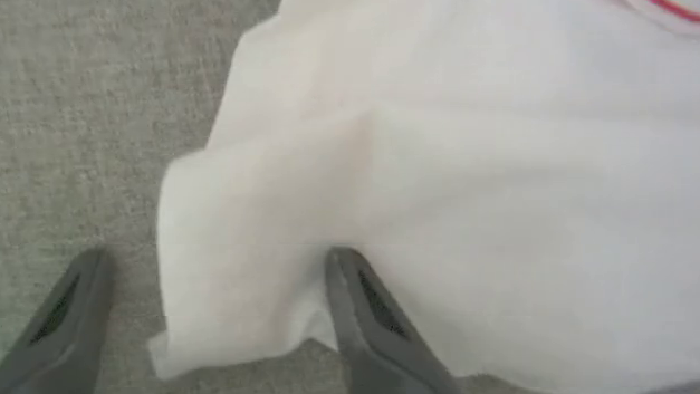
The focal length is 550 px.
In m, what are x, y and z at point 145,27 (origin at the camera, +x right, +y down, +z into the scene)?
(-0.040, -0.033, 0.103)

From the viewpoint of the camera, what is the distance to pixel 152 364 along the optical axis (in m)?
0.086

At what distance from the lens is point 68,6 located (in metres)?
0.098

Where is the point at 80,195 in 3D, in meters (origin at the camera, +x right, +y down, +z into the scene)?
(-0.046, 0.000, 0.089)

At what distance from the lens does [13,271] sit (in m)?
0.081

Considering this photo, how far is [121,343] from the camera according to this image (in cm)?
8.5

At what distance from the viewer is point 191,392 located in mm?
88

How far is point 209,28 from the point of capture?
0.109 metres

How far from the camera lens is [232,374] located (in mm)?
92

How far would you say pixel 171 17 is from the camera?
0.106 m

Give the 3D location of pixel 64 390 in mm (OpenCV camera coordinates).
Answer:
(-40, 27, 70)

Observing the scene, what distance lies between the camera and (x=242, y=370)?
0.304 ft
